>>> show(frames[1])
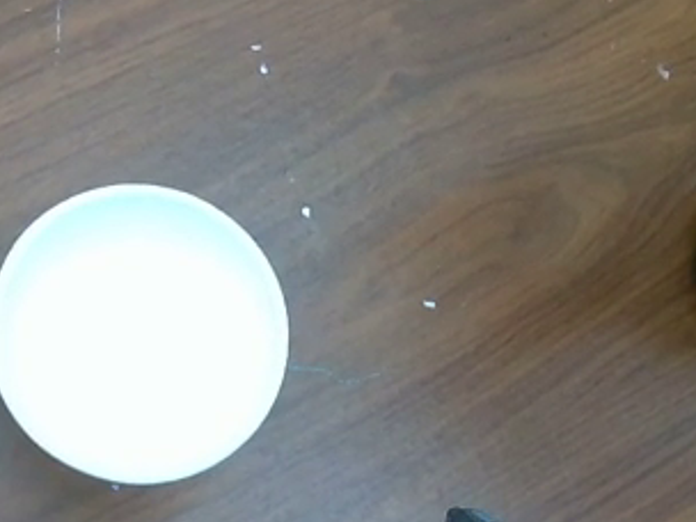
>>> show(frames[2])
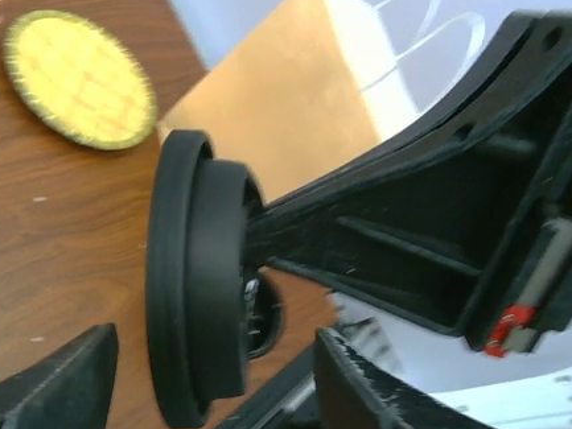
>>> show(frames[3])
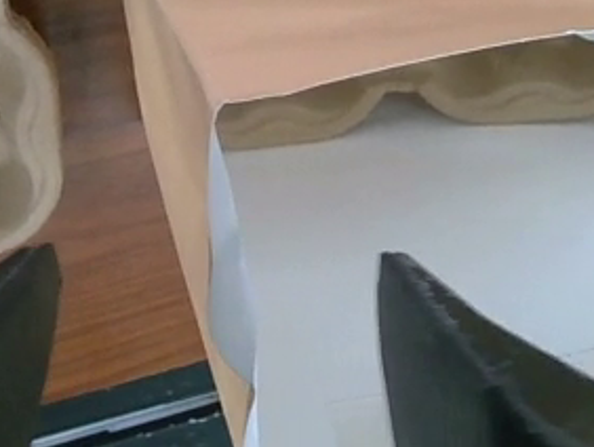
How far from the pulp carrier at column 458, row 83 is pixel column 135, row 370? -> A straight line from pixel column 135, row 370 to the pulp carrier at column 458, row 83 would be 24 centimeters long.
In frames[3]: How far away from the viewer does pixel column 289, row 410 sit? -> Along the camera's viewing axis, pixel column 289, row 410 is 22 centimeters out.
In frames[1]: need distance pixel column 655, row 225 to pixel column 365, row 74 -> In the real scene, pixel column 655, row 225 and pixel column 365, row 74 are separated by 15 centimeters, point to point.
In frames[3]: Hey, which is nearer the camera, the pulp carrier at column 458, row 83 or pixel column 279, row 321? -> Between pixel column 279, row 321 and the pulp carrier at column 458, row 83, the nearer to the camera turns out to be pixel column 279, row 321.
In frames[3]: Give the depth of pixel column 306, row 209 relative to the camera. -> The camera depth at pixel column 306, row 209 is 31 centimeters.
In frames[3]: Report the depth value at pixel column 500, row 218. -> Pixel column 500, row 218 has a depth from the camera of 30 centimeters.
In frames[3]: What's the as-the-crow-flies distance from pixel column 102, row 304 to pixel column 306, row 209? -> The distance separating pixel column 102, row 304 and pixel column 306, row 209 is roughly 17 centimeters.
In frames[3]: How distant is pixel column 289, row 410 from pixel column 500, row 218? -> The vector from pixel column 500, row 218 to pixel column 289, row 410 has a length of 12 centimeters.
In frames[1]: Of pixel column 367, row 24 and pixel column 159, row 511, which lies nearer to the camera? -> In the comparison between pixel column 367, row 24 and pixel column 159, row 511, the closer to the camera is pixel column 159, row 511.
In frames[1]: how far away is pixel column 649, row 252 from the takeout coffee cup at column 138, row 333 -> Pixel column 649, row 252 lies at a distance from the takeout coffee cup at column 138, row 333 of about 26 centimeters.
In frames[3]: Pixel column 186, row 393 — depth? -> The z-distance from the camera to pixel column 186, row 393 is 48 centimeters.
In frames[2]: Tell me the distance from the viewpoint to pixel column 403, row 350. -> The z-distance from the camera to pixel column 403, row 350 is 82 centimeters.
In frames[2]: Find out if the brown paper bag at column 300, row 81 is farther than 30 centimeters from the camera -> yep
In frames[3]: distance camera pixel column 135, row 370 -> From where the picture was taken, pixel column 135, row 370 is about 46 centimeters away.
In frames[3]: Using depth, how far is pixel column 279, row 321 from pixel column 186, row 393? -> The segment joining pixel column 279, row 321 and pixel column 186, row 393 has a length of 24 centimeters.
